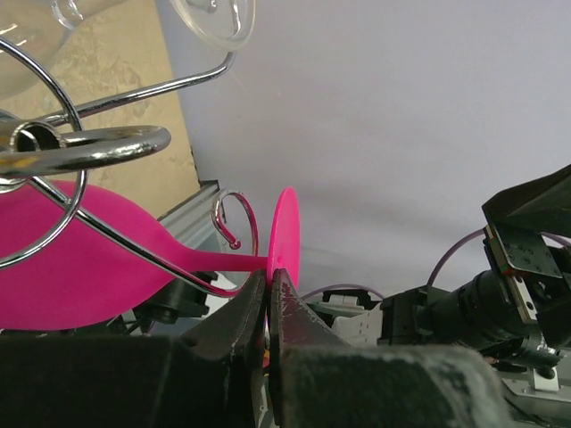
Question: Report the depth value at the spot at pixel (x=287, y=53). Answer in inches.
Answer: Looks like 22.6 inches.

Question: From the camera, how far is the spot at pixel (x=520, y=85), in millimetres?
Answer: Estimated at 519 millimetres.

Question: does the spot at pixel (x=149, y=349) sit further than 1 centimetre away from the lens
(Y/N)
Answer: Y

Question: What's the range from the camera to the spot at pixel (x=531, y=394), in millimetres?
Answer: It's about 579 millimetres away.

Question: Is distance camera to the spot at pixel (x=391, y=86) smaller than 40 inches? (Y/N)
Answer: Y

